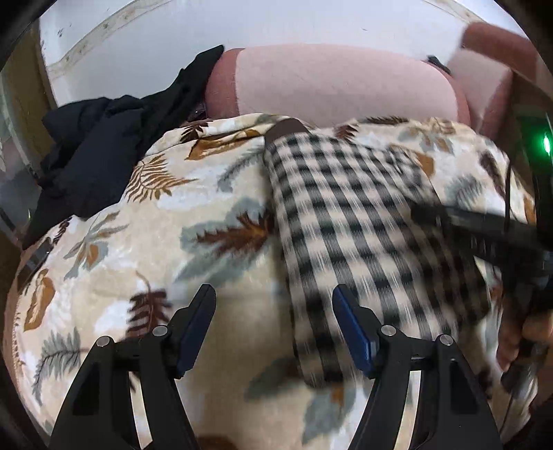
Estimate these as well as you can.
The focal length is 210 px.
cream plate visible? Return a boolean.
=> False
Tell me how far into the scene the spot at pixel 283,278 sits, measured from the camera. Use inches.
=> ~8.5 inches
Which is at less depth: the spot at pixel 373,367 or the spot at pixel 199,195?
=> The spot at pixel 373,367
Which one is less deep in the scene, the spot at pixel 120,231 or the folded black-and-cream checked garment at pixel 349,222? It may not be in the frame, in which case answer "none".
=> The folded black-and-cream checked garment at pixel 349,222
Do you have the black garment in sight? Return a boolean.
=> True
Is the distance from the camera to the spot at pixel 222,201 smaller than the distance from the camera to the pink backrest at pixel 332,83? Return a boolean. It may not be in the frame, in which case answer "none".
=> True
